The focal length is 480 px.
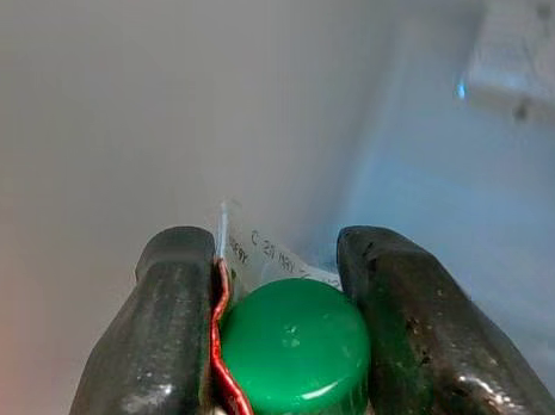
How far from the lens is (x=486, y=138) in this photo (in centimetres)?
31.0

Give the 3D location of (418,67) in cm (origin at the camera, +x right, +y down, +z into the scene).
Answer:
(9.3, -9.4, 32.5)

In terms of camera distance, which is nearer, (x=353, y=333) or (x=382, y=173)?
(x=353, y=333)

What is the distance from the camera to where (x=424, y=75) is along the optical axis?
12.74 inches

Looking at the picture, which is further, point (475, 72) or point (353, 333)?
point (475, 72)

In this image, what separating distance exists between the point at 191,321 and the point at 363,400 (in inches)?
1.18

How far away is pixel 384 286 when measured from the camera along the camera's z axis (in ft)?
0.242

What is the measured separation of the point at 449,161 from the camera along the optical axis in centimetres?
32.0

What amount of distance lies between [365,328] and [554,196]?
27.1 cm

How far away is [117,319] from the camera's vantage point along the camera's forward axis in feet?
0.219

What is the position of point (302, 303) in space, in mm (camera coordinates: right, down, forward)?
(4, 15, 78)

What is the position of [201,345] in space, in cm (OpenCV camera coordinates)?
(-1.0, 1.8, 6.3)

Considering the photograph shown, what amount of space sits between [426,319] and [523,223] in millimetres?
277

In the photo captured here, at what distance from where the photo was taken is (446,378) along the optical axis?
59 mm

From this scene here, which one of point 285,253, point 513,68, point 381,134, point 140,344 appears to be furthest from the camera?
point 381,134

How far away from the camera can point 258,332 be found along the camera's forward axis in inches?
2.93

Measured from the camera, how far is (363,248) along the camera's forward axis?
0.275 feet

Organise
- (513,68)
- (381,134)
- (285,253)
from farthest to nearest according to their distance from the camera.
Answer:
(381,134) > (513,68) > (285,253)

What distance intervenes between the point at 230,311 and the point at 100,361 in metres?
0.024

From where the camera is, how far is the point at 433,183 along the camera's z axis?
326 millimetres

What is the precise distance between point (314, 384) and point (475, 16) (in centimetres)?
28.2

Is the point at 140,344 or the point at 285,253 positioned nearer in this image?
the point at 140,344

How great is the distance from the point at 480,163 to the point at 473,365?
27.9 centimetres
